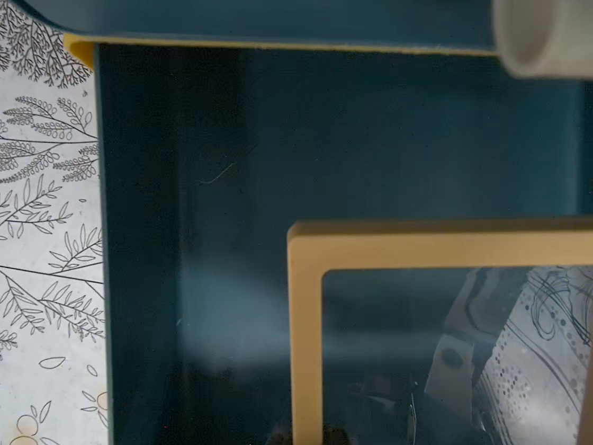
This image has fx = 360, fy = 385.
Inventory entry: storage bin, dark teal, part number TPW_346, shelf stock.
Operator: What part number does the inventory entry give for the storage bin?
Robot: TPW_346
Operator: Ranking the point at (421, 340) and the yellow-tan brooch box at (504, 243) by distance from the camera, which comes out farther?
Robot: The point at (421, 340) is deeper.
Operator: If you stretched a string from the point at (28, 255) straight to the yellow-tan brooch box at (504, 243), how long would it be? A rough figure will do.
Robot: Straight line: 192 millimetres.
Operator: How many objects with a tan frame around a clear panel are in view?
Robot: There is one object with a tan frame around a clear panel.
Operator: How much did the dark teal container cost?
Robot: Can't tell from the photo.
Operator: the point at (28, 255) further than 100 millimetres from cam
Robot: yes
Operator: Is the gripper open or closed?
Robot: Can't tell; its jaws aren't clearly visible.
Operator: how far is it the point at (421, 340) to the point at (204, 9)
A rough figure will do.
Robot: Just about 148 millimetres.
